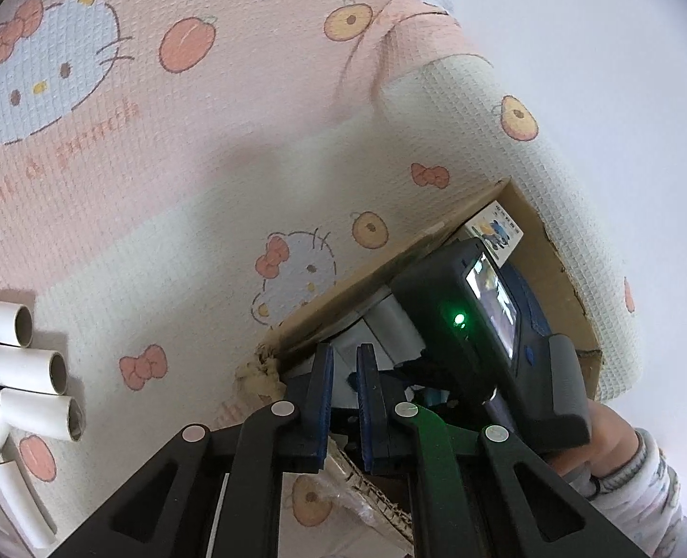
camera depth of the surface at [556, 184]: 24.5 cm
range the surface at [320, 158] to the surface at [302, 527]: 46.0 cm
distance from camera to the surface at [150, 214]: 27.3 cm
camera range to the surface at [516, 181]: 26.8 cm
